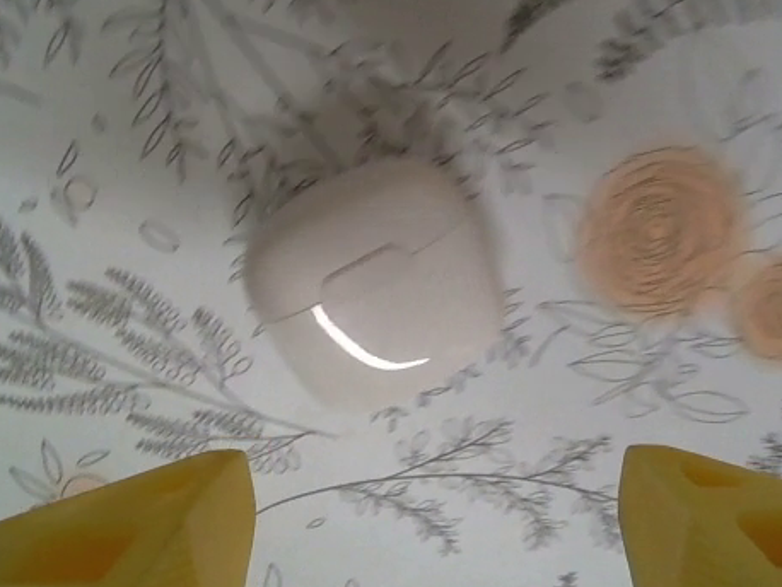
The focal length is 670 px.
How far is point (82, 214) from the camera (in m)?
0.128
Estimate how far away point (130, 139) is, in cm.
12.6
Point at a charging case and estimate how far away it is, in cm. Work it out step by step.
Location: (369, 287)
Edges: (318, 182), (440, 380)
Span in pixels = sqrt((440 - 318)^2 + (380 - 182)^2) = 233 px
True span: about 4.5 cm
Distance = focal length * true span / span in pixels = 670 * 4.5 / 233 = 12.9 cm
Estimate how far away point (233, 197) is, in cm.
13.2
